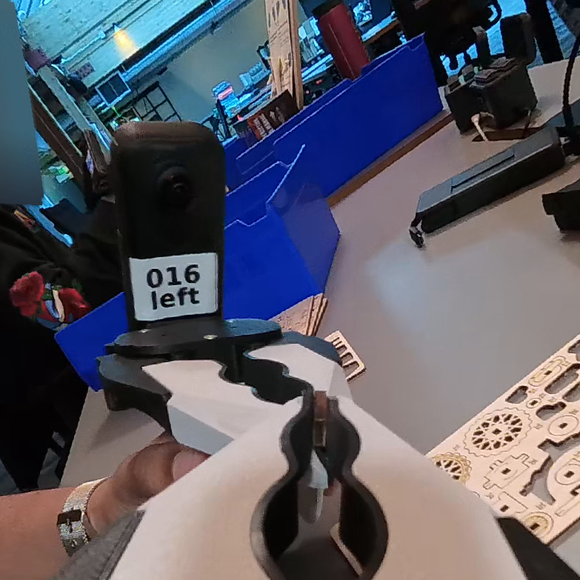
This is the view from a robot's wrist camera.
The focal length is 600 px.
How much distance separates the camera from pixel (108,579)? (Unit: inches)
3.0 inches
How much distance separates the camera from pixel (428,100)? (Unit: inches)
39.0 inches
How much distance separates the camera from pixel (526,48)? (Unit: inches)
28.0 inches
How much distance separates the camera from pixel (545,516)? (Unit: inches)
8.2 inches
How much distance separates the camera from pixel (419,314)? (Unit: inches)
17.3 inches
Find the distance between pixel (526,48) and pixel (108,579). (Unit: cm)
74.6 centimetres
